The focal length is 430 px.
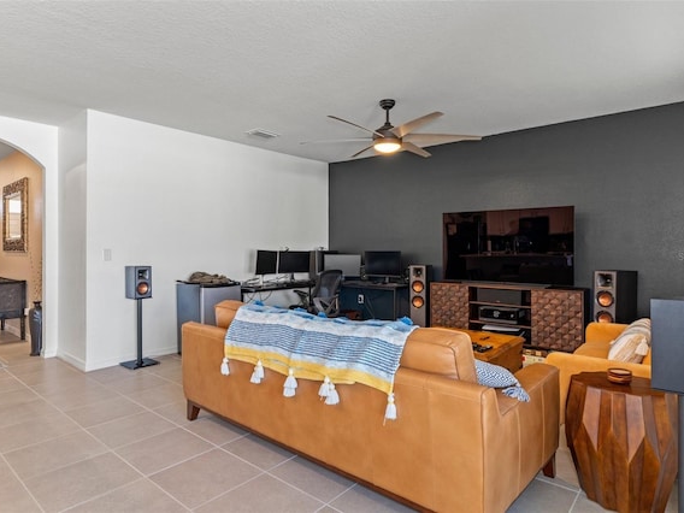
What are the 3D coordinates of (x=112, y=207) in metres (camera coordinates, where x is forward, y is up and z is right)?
(4.61, 0.53, -2.49)

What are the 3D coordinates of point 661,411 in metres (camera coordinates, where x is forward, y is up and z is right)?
(1.98, -0.71, 1.46)

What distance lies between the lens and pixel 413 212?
21.0 feet

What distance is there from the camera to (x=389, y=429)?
1955 millimetres

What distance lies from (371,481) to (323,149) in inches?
198

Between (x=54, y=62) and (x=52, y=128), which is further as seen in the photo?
(x=52, y=128)

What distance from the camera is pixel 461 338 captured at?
6.23 ft

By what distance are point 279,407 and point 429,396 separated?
3.27ft

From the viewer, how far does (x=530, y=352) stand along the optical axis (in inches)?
194

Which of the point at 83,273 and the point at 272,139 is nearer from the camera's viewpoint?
the point at 83,273

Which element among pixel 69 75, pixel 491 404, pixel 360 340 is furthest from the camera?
pixel 69 75

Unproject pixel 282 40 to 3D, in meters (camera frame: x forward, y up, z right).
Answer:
(2.94, 1.49, -0.41)

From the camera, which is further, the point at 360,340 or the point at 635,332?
the point at 635,332

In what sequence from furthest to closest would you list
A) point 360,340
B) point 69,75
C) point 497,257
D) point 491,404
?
point 497,257
point 69,75
point 360,340
point 491,404

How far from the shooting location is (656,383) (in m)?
1.52

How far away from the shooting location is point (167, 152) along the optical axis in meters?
5.12

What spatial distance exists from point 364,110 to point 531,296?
2816mm

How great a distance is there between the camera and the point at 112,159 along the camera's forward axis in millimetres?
4609

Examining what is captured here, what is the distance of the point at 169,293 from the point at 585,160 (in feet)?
16.8

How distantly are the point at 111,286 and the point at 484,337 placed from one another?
3.93 m

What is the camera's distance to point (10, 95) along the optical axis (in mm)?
3915

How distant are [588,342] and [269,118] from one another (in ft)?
12.9

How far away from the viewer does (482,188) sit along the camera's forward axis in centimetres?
572
